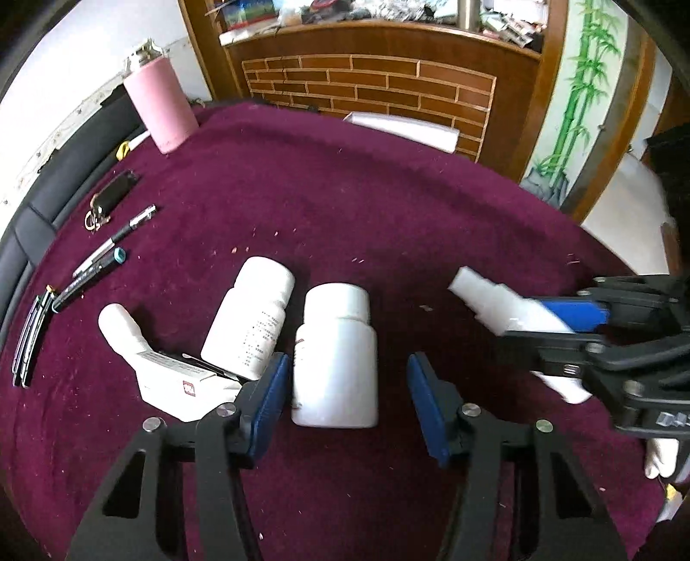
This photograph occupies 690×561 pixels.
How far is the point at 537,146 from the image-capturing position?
1.859ft

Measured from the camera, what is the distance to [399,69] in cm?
50.5

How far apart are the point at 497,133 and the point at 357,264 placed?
0.681 meters

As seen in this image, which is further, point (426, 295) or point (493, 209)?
point (493, 209)

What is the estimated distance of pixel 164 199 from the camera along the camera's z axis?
0.217m

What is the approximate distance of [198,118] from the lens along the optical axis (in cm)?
29.7

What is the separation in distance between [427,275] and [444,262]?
15 mm

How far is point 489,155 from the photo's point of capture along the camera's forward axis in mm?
594

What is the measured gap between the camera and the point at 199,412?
0.108 meters

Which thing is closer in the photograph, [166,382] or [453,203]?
[166,382]

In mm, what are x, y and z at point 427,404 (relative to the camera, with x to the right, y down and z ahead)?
(27, 38, 80)

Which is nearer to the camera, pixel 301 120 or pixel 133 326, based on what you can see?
pixel 133 326

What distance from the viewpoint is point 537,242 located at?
0.152 metres

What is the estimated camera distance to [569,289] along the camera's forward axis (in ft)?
0.440

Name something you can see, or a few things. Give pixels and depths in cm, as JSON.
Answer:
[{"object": "white bottle", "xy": [334, 360], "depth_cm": 10.3}]

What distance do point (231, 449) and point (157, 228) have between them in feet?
0.735

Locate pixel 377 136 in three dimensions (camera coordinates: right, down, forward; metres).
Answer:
(0.030, -0.144, 0.214)

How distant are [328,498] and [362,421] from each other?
0.049 m
